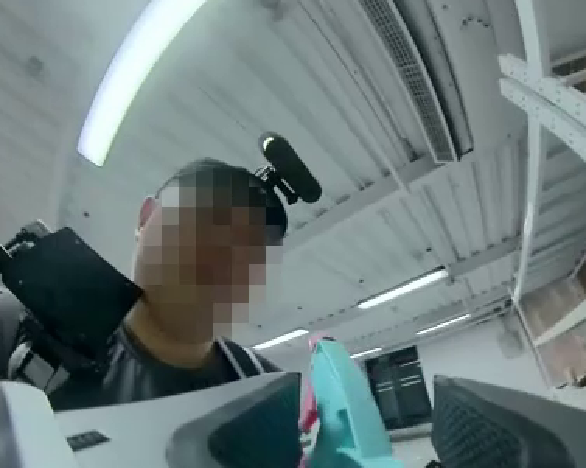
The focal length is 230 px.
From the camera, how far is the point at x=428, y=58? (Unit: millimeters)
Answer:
Its depth is about 927 millimeters.
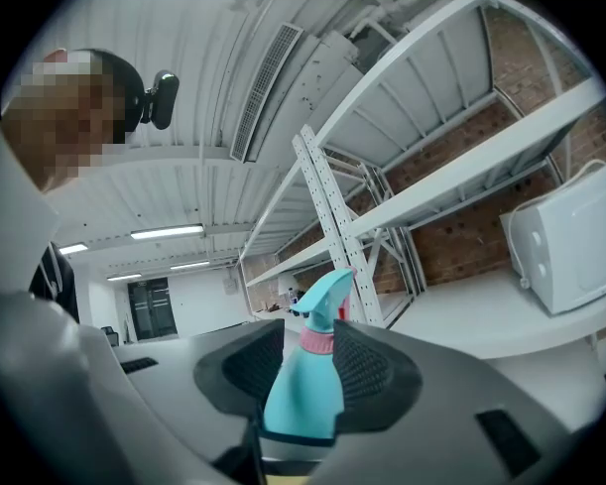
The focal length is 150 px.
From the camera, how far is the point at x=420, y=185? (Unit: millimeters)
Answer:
Its depth is about 301 millimeters.
